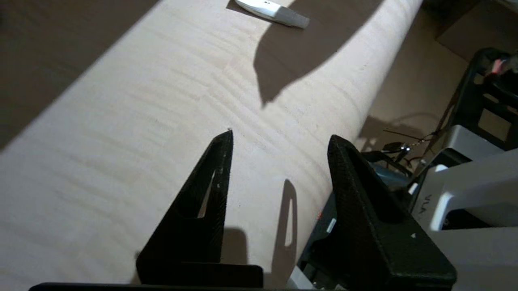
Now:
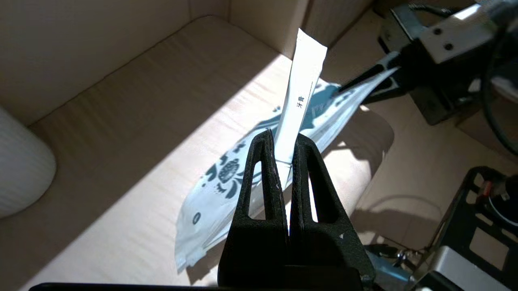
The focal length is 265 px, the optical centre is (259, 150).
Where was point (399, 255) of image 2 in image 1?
[402, 148]
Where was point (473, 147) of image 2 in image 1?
[451, 60]
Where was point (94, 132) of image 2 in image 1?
out of view
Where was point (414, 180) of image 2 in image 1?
[396, 95]
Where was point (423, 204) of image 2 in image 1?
[405, 117]
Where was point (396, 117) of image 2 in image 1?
hidden
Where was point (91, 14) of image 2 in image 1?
out of view
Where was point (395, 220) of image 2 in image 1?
[379, 134]
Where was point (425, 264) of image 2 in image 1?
[436, 145]
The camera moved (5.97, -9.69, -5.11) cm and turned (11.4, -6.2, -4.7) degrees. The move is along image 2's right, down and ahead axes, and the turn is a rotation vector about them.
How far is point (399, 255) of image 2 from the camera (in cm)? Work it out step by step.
Same point in image 1: (402, 148)
Lens distortion: small
With the camera's turn undone = (402, 148) rotated by (-11.4, 6.2, 4.7) degrees = (443, 217)
Shift in x = 443 - 399 = 44 px
Pixels from centre = 443 - 259 = 184 px
Depth = (focal length * move right - pixels from centre * move ahead) / shift = (265 * 5.97 - 184 * (-5.11)) / 44 = (1582.05 - (-940.24)) / 44 = 2522.29 / 44 = 57.3 cm
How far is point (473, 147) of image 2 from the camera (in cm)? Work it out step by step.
Same point in image 1: (451, 60)
Lens distortion: small
With the camera's turn undone = (451, 60) rotated by (-11.4, 6.2, 4.7) degrees = (494, 128)
Shift in x = 494 - 473 = 21 px
Pixels from centre = 494 - 259 = 235 px
Depth = (focal length * move right - pixels from centre * move ahead) / shift = (265 * 5.97 - 235 * (-5.11)) / 21 = (1582.05 - (-1200.85)) / 21 = 2782.9 / 21 = 132.5 cm
